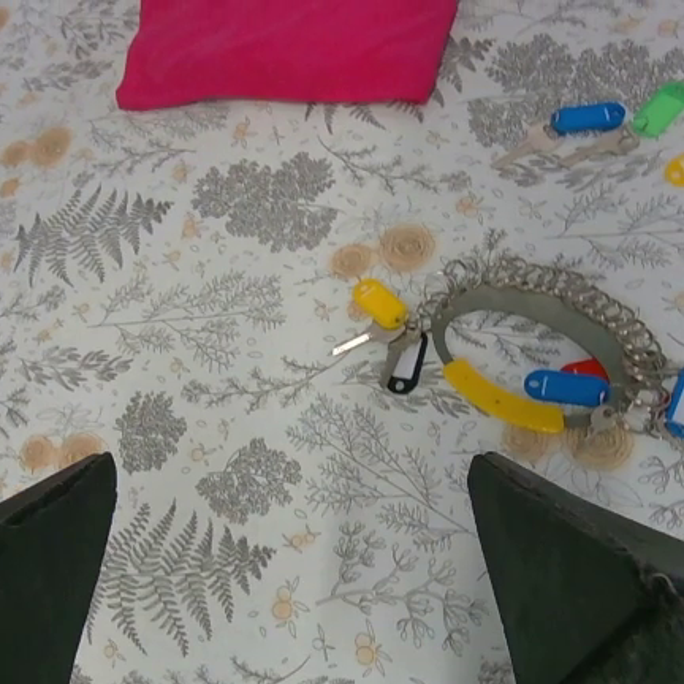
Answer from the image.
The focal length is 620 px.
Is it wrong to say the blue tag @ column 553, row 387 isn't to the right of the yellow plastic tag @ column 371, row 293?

yes

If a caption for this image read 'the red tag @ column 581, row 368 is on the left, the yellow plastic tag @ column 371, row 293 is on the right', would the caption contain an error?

yes

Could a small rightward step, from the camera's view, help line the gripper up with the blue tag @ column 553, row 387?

yes

